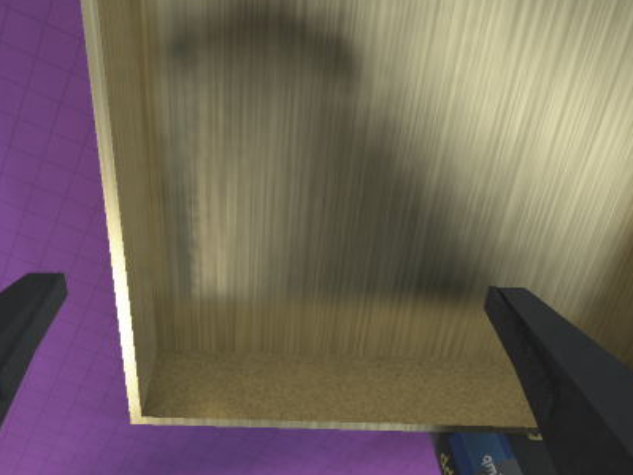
**Give me the depth of the surface at column 187, row 51.**
172 mm

**What's the distance from my viewpoint to the surface at column 430, row 453?**
315 mm

**How distant is the surface at column 430, row 453 from the tray located at column 448, row 59?**
222 mm

**The tray located at column 448, row 59 — depth?**
183 mm

**I'd like the distance from the camera to the surface at column 73, row 331.**
245 mm

**Which is closer to where the photo was taken from, the surface at column 630, row 329 or the surface at column 452, row 34?**
the surface at column 452, row 34

**please estimate depth for the surface at column 524, row 399**
253 mm

**Tell me the distance from the viewpoint to the surface at column 134, row 197.**
184 mm

